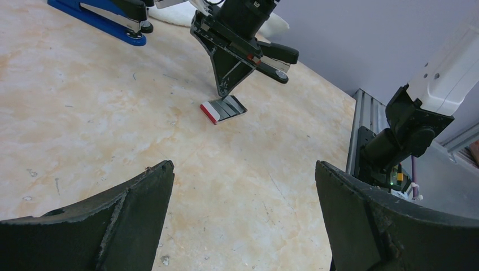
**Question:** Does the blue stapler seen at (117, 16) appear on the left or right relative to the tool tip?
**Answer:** left

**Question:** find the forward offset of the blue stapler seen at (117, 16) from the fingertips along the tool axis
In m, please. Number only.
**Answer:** 0.311

